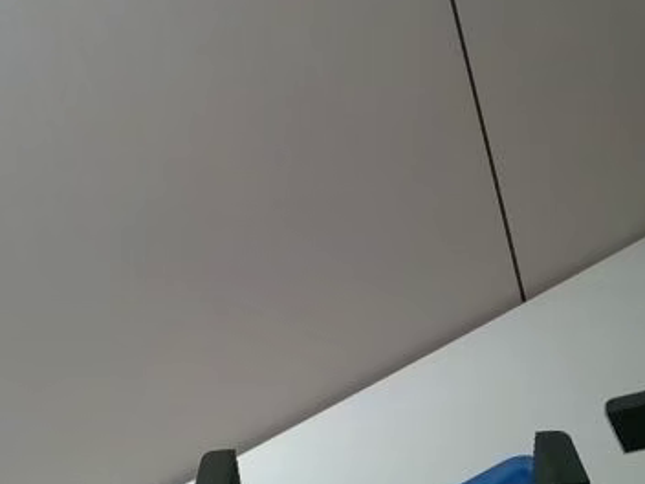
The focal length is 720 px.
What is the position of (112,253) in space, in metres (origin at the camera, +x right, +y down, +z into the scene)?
(-0.142, 0.008, 0.495)

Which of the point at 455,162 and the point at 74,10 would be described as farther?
the point at 455,162

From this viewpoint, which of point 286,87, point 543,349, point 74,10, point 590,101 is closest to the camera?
point 74,10

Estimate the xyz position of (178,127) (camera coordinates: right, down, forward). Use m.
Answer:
(-0.099, -0.079, 0.499)

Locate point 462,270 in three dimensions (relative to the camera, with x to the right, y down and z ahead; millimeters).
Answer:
(121, 24, 621)

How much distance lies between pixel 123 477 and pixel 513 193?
1.277ft

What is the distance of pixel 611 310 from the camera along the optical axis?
1.936 ft

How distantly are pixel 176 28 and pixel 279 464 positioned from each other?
31.5 centimetres

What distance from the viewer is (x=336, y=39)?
53.6 cm

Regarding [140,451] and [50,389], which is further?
[140,451]

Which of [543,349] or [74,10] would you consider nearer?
[74,10]

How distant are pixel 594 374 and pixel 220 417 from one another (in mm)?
277

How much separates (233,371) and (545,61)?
36.9cm

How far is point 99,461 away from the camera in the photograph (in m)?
0.516

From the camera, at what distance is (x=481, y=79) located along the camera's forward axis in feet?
1.947

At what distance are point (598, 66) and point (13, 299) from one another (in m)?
0.516

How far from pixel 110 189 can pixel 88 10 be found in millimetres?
116

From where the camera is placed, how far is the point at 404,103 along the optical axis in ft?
1.865

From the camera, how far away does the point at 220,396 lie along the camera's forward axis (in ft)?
1.796

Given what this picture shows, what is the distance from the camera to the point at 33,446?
495mm

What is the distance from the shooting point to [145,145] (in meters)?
0.492

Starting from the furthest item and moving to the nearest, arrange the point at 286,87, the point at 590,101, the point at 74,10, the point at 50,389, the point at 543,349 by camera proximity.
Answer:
1. the point at 590,101
2. the point at 543,349
3. the point at 286,87
4. the point at 50,389
5. the point at 74,10

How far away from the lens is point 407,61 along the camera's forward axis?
22.18 inches
